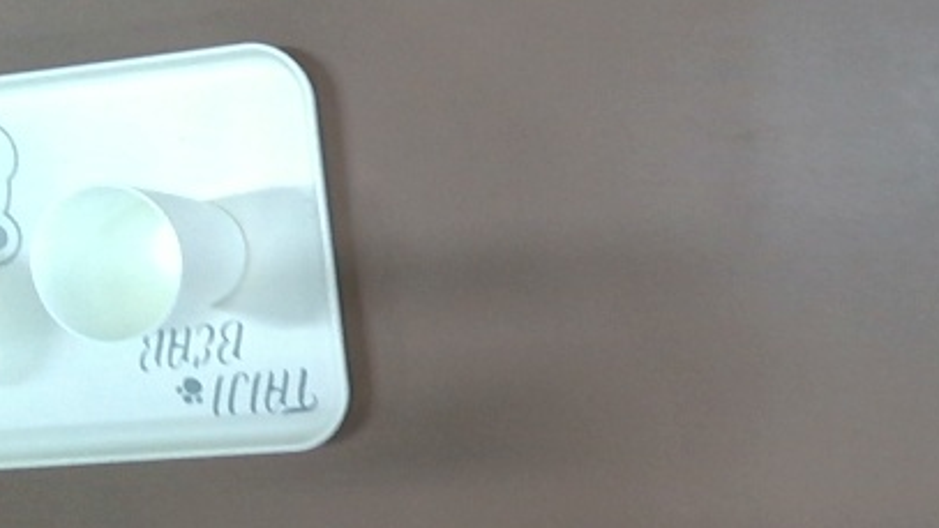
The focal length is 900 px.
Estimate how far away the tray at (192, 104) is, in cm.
51.1
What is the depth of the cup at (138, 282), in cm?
44.4
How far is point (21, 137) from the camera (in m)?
0.502
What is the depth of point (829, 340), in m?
0.457
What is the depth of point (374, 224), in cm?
48.2
